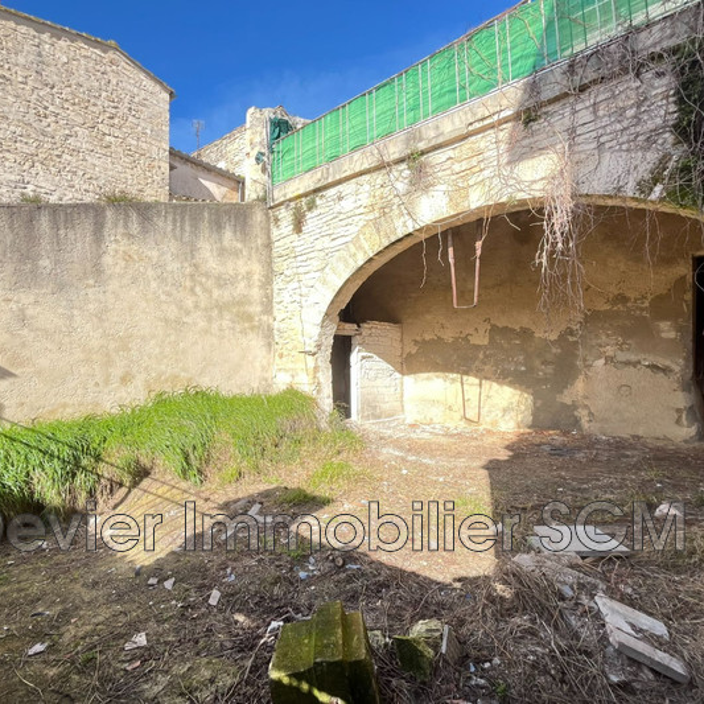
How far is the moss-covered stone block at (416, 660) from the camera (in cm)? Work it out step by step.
Edges: (415, 637), (416, 677)
True size ≈ 16.7 cm
Size in the image = √((416 − 415)² + (677 − 637)²) = 40 px
Focal length ≈ 440 px
Distance from the camera = focal length × true size ÷ size in the image = 440 × 16.7 ÷ 40 = 183.7 cm
